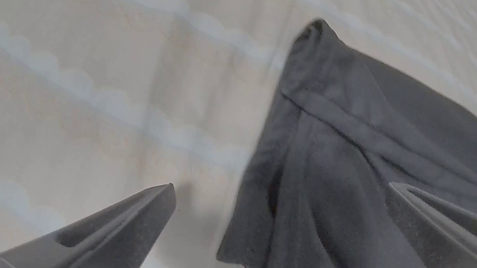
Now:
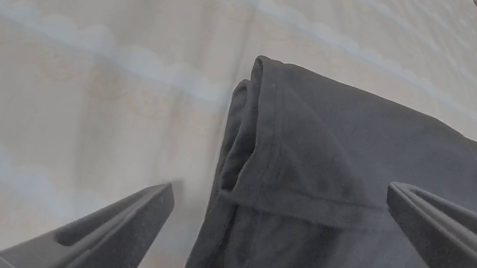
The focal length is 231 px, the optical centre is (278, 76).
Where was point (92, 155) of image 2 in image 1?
[163, 86]
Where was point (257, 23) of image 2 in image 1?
[297, 7]
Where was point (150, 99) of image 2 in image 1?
[213, 51]
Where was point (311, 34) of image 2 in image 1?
[341, 19]
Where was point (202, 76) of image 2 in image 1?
[254, 40]
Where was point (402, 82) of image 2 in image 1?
[422, 68]
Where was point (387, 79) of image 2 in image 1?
[408, 64]
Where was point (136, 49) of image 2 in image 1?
[204, 15]
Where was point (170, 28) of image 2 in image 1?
[230, 4]
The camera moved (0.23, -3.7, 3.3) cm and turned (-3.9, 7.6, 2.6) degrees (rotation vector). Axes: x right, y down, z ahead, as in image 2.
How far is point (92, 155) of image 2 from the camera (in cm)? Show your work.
In image 1: (163, 86)
Lens distortion: too large to triangulate
Estimated depth: about 8.8 cm
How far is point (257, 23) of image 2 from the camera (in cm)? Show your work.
In image 1: (297, 7)
Lens distortion: small
With the camera's turn undone = (297, 7) rotated by (3.9, -7.6, -2.6) degrees = (263, -11)
Disparity in y = -11 - 23 = -34 px
Pixels from centre = -11 - 76 = -87 px
Depth = (focal length * move down - pixels from centre * move ahead) / disparity = (231 * (-3.7) - (-87) * 3.3) / (-34) = (-854.7 - (-287.1)) / (-34) = -567.6 / (-34) = 16.7 cm
